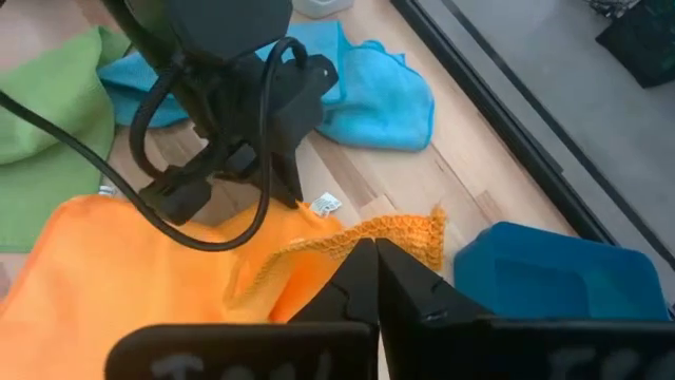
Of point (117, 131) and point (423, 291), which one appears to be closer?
point (423, 291)

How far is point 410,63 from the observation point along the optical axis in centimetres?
44.1

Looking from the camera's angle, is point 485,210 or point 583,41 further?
point 583,41

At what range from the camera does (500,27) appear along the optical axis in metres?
2.002

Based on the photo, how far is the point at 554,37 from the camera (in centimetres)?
210.9

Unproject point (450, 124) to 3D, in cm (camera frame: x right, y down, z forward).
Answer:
(13.7, -8.2, 41.9)

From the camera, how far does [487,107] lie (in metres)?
0.433

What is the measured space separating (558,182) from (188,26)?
16.63 inches

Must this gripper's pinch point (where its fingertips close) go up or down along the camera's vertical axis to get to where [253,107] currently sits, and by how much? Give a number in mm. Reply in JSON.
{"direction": "up", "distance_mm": 72}

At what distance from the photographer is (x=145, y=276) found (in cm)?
26.4

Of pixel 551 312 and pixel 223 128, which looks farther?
pixel 551 312

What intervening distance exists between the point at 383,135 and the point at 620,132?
220.7 cm

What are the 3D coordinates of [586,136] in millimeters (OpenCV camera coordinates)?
(1337, -294, 1828)

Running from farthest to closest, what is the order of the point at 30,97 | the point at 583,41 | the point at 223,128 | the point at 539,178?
the point at 583,41 → the point at 539,178 → the point at 30,97 → the point at 223,128

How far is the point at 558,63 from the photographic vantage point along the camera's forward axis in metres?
2.014

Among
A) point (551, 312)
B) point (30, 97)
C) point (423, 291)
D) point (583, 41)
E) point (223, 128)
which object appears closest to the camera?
point (423, 291)

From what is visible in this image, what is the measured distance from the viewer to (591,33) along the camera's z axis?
2.233 meters

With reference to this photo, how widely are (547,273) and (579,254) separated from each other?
42mm

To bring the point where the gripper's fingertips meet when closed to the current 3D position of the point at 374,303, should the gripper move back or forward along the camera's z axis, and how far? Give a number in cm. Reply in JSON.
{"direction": "back", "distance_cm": 4.3}

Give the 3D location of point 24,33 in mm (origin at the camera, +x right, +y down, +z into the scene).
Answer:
(-295, -149, 320)

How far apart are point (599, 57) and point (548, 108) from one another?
728mm

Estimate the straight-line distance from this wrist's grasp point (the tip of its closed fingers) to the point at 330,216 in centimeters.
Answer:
21.9

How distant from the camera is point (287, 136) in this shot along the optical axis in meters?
0.229

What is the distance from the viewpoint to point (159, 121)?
31.5 cm

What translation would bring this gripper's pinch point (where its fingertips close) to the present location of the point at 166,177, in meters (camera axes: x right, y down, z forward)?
(-0.129, -0.028, 0.125)

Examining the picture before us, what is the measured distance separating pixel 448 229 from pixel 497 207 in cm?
7.4

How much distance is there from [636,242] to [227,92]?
6.801 ft
